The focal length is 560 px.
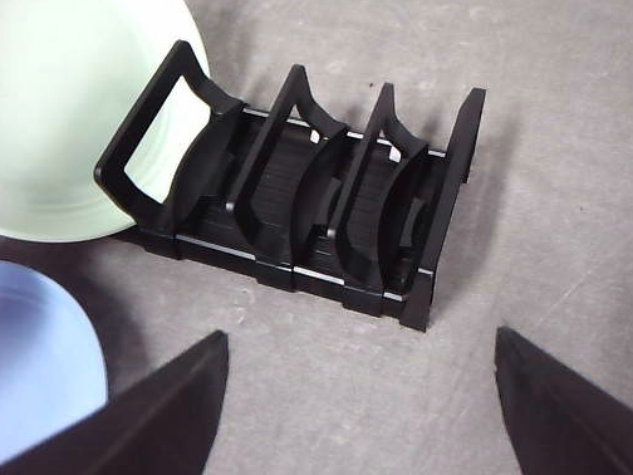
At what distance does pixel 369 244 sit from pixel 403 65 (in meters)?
0.166

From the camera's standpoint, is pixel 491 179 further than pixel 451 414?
Yes

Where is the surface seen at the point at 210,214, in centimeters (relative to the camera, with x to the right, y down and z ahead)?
(-6.8, -1.5, 36.8)

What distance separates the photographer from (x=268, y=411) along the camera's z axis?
31.6 cm

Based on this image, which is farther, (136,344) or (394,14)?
(394,14)

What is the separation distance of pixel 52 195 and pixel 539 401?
31.1cm

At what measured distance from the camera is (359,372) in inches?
12.56

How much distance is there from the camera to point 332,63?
42.7cm

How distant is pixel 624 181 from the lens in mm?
351

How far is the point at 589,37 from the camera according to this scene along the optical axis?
409 millimetres

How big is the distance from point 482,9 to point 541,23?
0.047m

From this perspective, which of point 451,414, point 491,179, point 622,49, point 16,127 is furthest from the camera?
point 622,49

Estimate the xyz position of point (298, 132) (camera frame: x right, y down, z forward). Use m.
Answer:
(-0.013, -0.073, 0.395)

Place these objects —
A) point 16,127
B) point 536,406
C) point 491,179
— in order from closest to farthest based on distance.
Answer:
point 536,406, point 16,127, point 491,179

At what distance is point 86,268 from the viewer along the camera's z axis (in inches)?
14.63

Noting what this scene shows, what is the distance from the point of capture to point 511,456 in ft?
0.949

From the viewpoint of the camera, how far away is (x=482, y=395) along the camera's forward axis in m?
0.305

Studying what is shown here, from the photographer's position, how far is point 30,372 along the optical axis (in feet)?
1.115

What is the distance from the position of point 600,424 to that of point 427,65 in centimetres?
37.2

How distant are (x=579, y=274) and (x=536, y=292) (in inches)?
1.12

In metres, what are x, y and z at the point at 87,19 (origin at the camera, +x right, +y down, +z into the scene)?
(-0.142, -0.136, 0.361)

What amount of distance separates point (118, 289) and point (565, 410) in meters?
0.319

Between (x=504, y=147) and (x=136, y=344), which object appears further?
(x=504, y=147)
